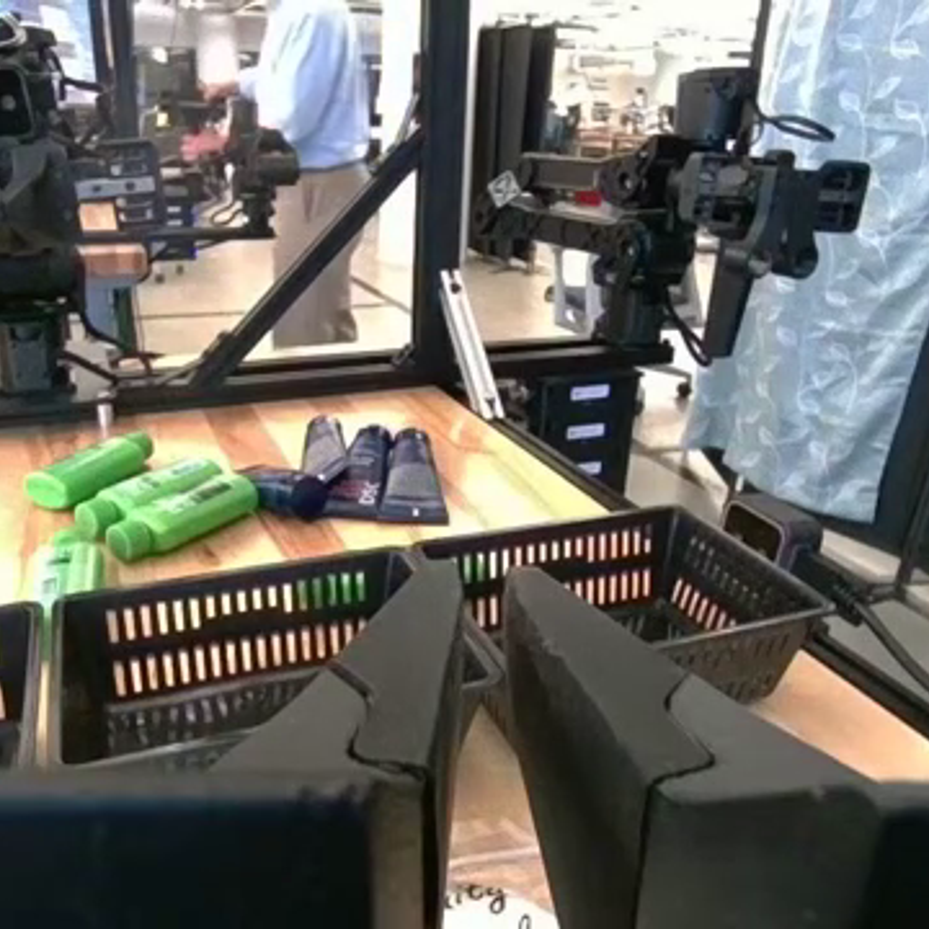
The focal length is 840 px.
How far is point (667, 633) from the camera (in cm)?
49.5
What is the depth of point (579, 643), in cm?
8.1
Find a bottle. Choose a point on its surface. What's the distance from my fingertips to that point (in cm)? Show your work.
Where the fingertips would meet: pixel (487, 617), depth ~ 11.0 cm
Bottle: pixel (70, 481), depth ~ 64.6 cm
Ahead = object depth - fingertip depth = 64.6 - 11.0 = 53.6 cm
Right of the fingertips ~ -27.3 cm
Down from the fingertips ~ -1.2 cm
Straight-line distance = sqrt(ahead**2 + right**2 + down**2) = sqrt(53.6**2 + (-27.3)**2 + (-1.2)**2) = 60.2 cm
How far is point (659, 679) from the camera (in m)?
0.07
